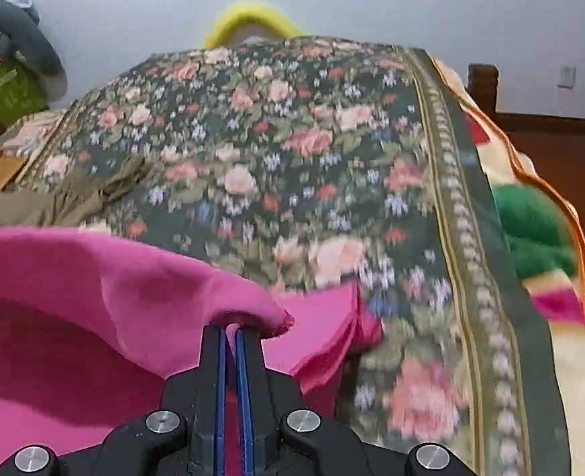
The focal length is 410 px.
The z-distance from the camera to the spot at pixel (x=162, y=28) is 139 centimetres.
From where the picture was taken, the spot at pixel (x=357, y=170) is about 46 centimetres away.
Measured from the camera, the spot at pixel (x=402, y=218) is 37 centimetres away.
